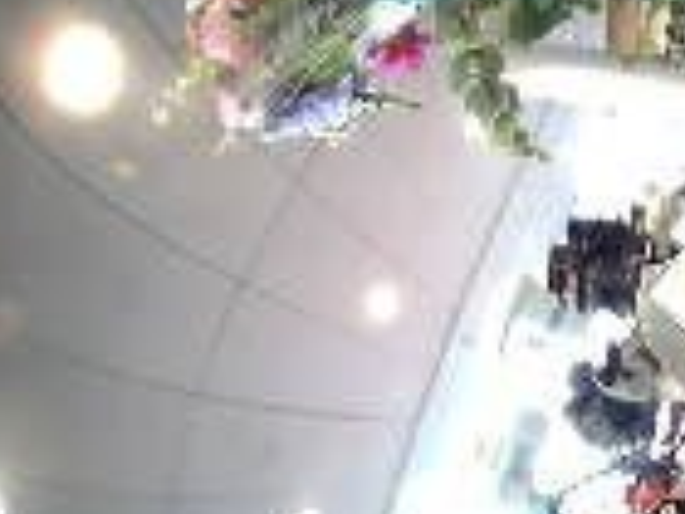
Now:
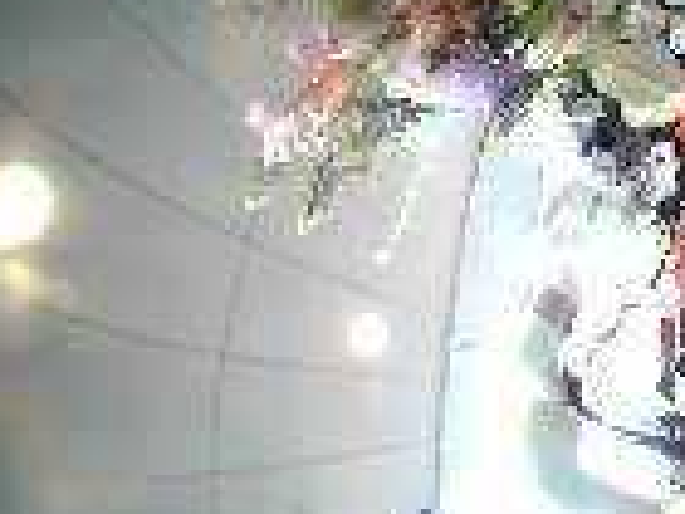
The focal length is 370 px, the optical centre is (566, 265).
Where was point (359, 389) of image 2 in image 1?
[358, 352]
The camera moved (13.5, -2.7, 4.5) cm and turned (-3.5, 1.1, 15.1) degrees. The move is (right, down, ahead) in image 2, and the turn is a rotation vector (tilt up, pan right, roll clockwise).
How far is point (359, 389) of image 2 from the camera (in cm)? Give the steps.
Match in image 1: (358, 352)
Lens distortion: too large to triangulate
Estimated depth ≈ 217.9 cm
